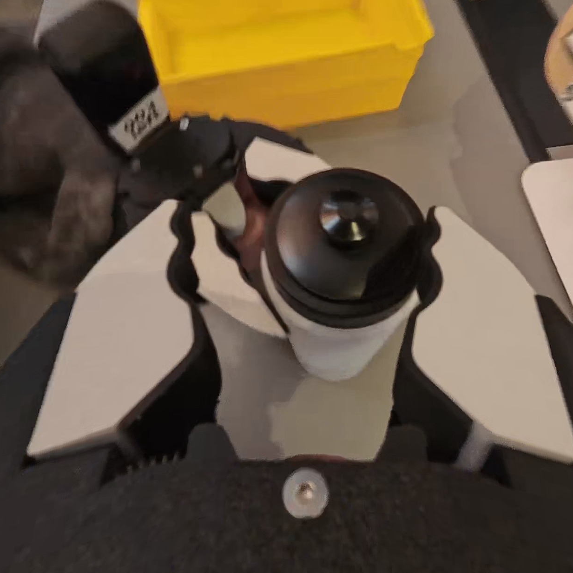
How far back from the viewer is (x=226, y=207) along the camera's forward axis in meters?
0.24

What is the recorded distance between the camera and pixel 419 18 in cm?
30.7

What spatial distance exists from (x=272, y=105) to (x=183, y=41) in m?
0.21

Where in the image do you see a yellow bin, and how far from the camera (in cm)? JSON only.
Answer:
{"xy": [274, 19], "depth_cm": 45.5}

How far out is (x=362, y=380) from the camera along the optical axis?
32.4cm

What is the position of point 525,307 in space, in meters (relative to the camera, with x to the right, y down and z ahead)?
(0.054, 0.004, 0.081)

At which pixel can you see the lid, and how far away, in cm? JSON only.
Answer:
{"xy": [342, 241], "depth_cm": 12.8}

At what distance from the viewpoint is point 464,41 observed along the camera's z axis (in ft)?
1.38

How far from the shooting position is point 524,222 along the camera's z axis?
34.8 centimetres

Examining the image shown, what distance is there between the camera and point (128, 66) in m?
0.17

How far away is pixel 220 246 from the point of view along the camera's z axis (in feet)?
0.66

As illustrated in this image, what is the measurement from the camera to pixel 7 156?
1.182 ft

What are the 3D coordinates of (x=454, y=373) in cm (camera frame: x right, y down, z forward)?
(3.2, 1.5, 7.0)
